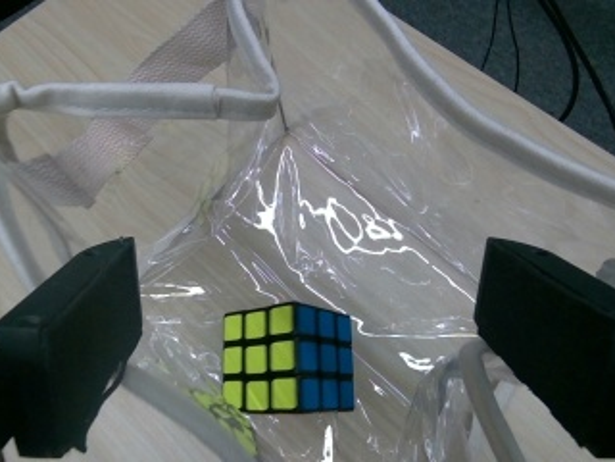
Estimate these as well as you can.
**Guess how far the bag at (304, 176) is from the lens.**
It's roughly 0.332 meters from the lens.

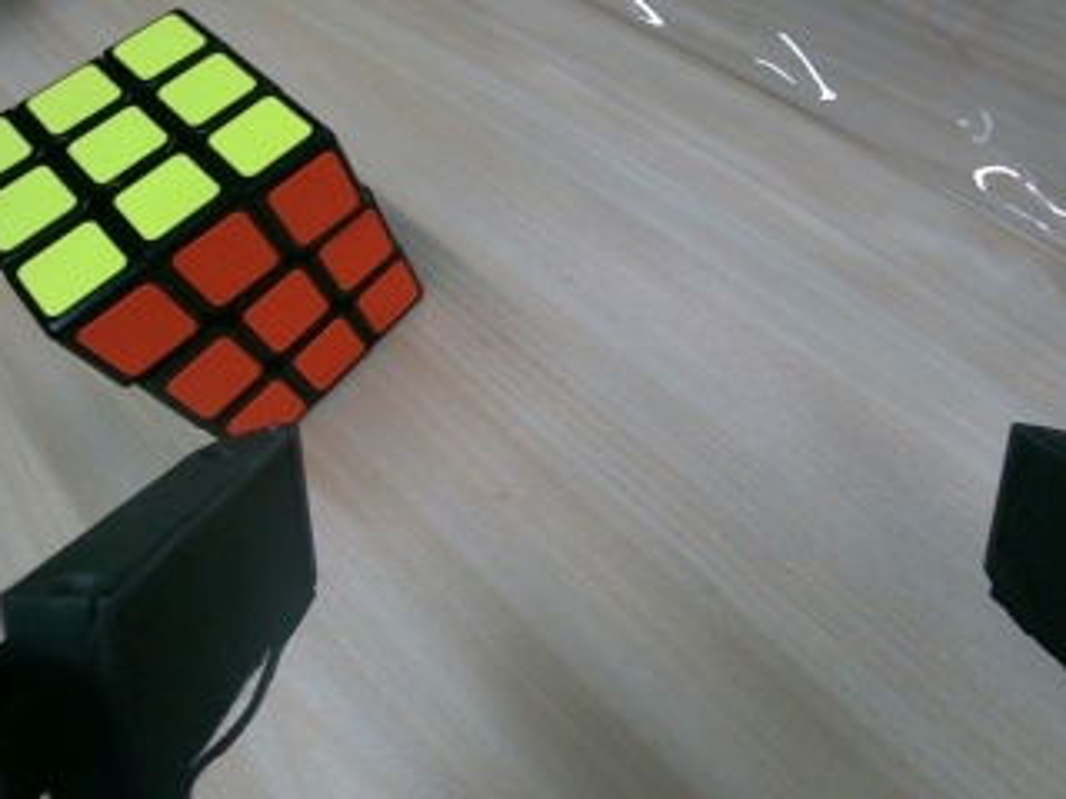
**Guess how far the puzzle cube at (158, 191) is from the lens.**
It's roughly 0.121 meters from the lens.

